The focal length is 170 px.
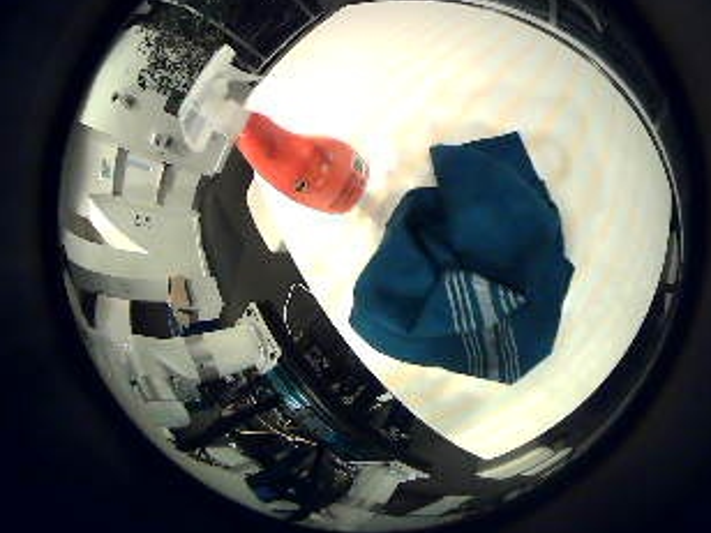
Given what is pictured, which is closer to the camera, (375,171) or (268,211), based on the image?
(375,171)

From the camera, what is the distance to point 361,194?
0.278 metres

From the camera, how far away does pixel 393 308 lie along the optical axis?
0.202m

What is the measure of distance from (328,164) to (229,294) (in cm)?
224.4

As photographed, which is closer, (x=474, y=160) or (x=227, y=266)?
(x=474, y=160)

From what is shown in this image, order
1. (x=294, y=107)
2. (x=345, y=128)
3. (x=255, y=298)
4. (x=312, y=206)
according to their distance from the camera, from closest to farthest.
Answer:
(x=312, y=206), (x=345, y=128), (x=294, y=107), (x=255, y=298)

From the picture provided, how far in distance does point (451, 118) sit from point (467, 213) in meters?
0.193

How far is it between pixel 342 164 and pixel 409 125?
0.157 m

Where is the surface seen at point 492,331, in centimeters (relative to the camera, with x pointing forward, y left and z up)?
(14.9, -13.8, -7.8)

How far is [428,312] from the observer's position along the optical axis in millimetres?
163

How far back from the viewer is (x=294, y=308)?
132.1 cm

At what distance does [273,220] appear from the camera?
0.891 m

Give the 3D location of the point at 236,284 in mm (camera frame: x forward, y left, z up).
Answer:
(1741, 1285, -266)

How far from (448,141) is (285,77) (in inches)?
30.75

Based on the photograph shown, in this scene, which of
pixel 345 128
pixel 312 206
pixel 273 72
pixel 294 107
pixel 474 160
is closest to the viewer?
pixel 474 160

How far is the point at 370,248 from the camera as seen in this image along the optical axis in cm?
28.7

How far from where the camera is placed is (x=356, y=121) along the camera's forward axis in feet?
0.912

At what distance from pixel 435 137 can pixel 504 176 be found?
0.508 ft

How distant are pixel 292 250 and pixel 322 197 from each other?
19.3cm

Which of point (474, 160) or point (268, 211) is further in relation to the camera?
point (268, 211)

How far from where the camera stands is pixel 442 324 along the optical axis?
0.504 ft

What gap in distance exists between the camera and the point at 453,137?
0.649 ft

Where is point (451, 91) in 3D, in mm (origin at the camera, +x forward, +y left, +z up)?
(178, -175, 312)
